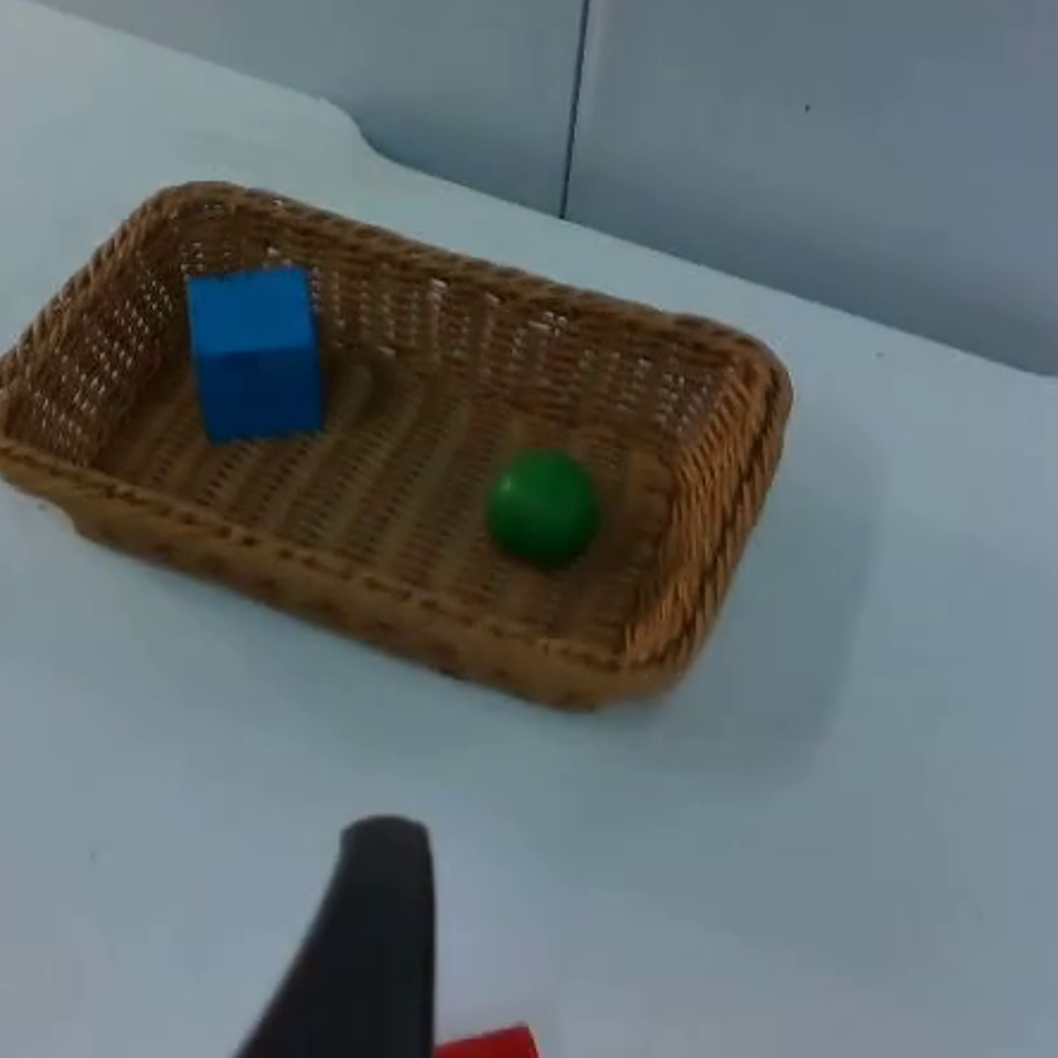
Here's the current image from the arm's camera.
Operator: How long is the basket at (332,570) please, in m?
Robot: 0.292 meters
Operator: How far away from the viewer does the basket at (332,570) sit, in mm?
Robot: 505 millimeters
